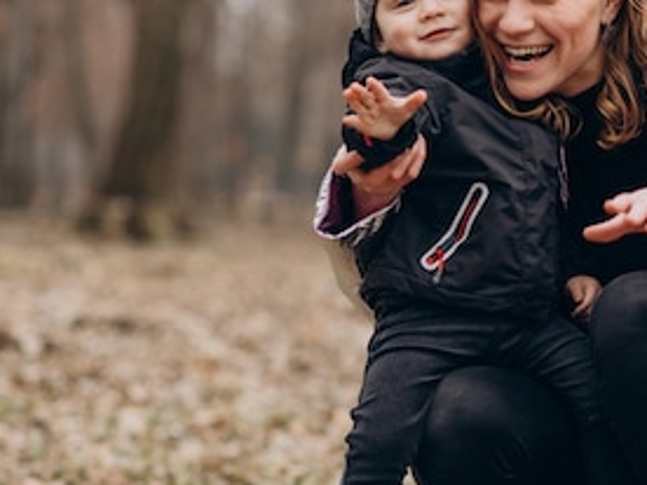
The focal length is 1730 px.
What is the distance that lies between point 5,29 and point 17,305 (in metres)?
19.9

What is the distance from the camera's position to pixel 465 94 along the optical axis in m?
3.43

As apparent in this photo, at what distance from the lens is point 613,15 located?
3558 mm

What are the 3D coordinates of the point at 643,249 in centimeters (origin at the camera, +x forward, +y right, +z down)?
(357, 66, 1)

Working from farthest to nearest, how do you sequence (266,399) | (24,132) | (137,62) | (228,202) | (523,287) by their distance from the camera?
1. (228,202)
2. (24,132)
3. (137,62)
4. (266,399)
5. (523,287)

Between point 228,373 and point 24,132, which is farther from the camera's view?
point 24,132

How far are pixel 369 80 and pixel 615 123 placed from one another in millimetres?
591

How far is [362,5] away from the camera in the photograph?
358 centimetres

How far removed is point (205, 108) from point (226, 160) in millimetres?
10630

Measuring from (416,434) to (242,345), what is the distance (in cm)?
645

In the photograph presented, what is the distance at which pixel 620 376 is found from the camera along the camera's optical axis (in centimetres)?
325

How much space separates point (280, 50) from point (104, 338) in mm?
33080

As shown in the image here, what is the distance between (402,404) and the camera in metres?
3.39

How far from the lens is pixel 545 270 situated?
3404 mm

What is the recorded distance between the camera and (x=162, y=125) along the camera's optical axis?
17910mm

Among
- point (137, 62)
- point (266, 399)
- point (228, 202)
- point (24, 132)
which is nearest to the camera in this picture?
point (266, 399)

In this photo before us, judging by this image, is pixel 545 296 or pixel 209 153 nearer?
pixel 545 296

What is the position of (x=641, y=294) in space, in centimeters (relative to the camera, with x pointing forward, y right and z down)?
(325, 60, 10)

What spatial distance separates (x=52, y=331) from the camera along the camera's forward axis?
9207 millimetres

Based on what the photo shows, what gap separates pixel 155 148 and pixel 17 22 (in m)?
13.3

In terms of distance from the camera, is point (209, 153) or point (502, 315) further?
point (209, 153)

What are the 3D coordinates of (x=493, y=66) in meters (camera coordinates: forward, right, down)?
(3.53, 0.35, -0.36)

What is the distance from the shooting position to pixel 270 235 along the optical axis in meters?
23.7
